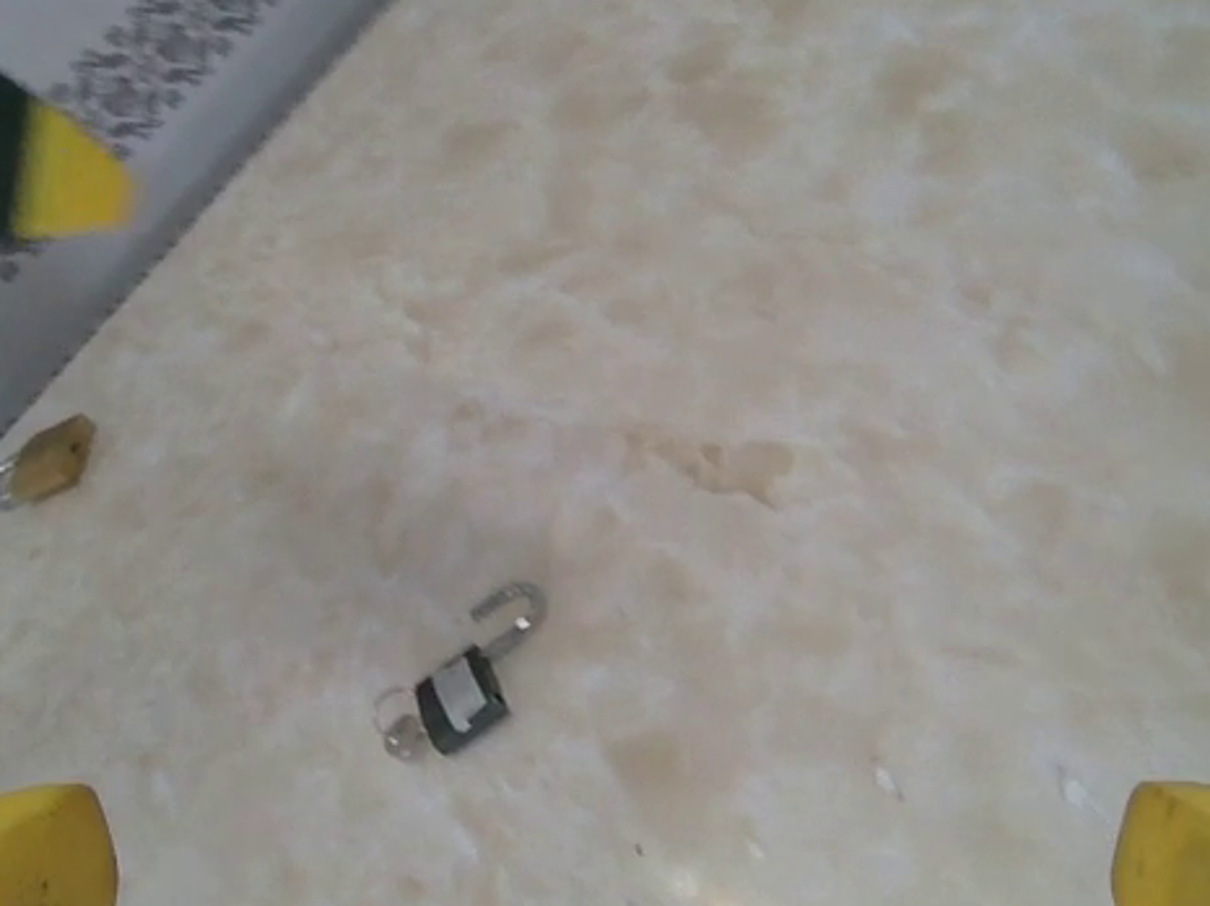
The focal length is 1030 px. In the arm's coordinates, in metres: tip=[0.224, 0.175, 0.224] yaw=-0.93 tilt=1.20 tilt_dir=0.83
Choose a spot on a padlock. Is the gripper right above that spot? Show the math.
Padlock: pixel (466, 691)
Where the gripper would land: below the picture
Gap right in the picture ≈ -0.150 m
Gap up in the picture ≈ 0.138 m
Picture right, in the arm's axes = (cos(yaw), sin(yaw)) = (cos(-0.93), sin(-0.93)) = (0.598, -0.802)
Picture up, in the arm's axes = (-sin(yaw), cos(yaw)) = (0.802, 0.598)
Move = gap right × picture right + gap up × picture up = -0.150 × (0.598, -0.802) + 0.138 × (0.802, 0.598) = (0.021, 0.203) m
Target = tip + move = (0.224, 0.175) + (0.021, 0.203) = (0.245, 0.378) m
Length of the move = √(0.021² + 0.203²) = 0.204 m
Lined up (within 0.02 m)? 0.204 ≥ 0.02, so no
